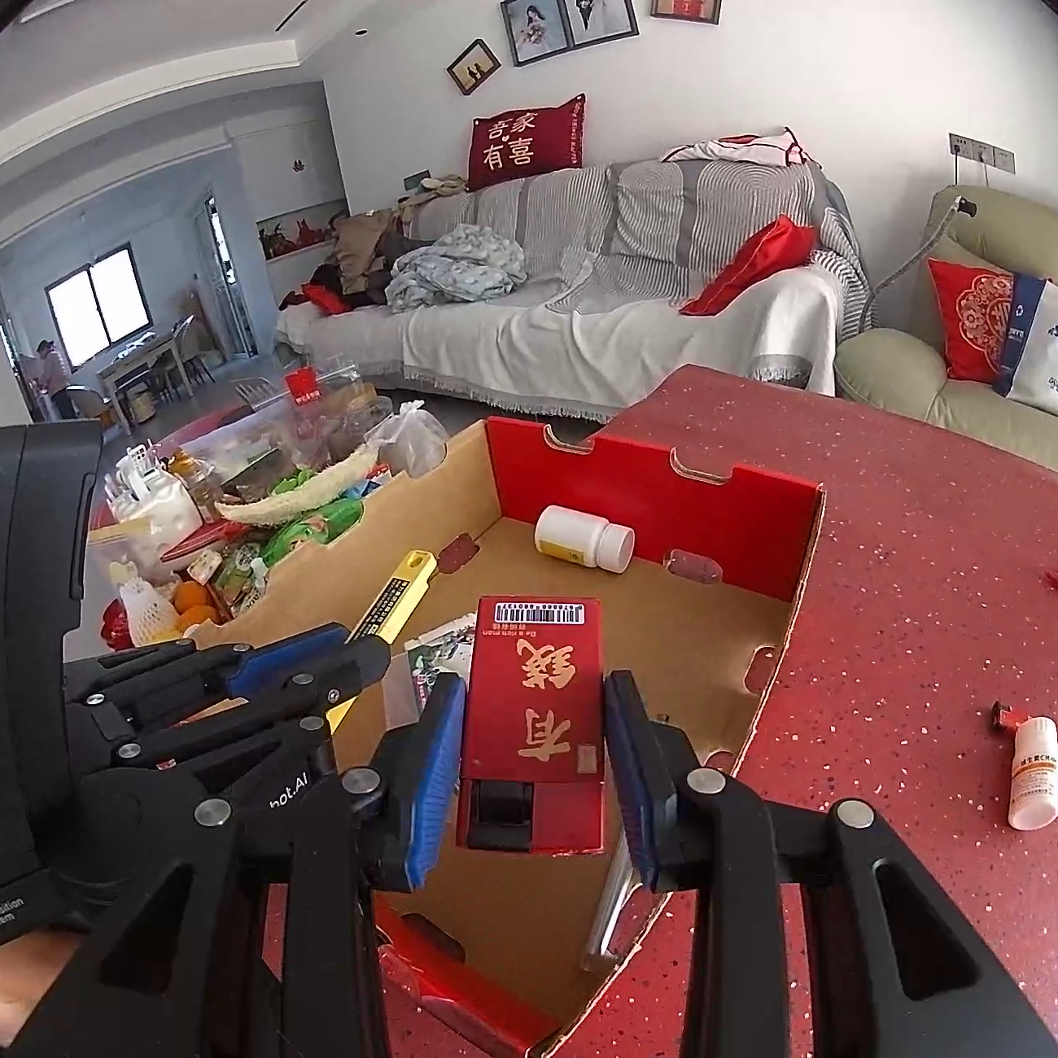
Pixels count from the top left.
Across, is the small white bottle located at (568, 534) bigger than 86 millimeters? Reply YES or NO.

NO.

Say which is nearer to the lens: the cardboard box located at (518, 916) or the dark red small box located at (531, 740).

dark red small box

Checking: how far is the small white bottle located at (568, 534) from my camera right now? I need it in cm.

33.4

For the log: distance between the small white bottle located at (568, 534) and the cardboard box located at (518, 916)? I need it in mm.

234

